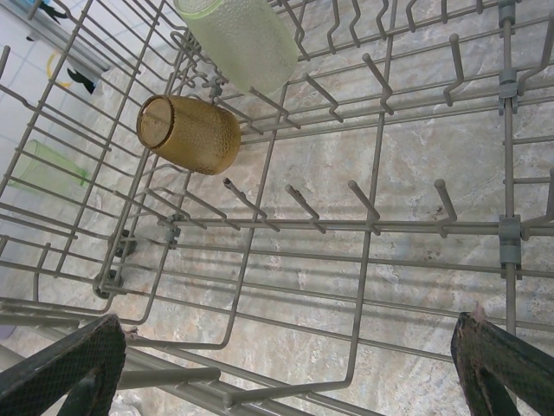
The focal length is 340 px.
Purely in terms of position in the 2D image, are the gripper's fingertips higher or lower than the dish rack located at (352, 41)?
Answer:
lower
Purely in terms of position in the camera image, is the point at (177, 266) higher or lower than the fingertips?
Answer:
higher
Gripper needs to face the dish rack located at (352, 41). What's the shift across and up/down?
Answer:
right by 7.4 cm, up by 7.6 cm
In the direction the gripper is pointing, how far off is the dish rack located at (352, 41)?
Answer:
35.0 cm
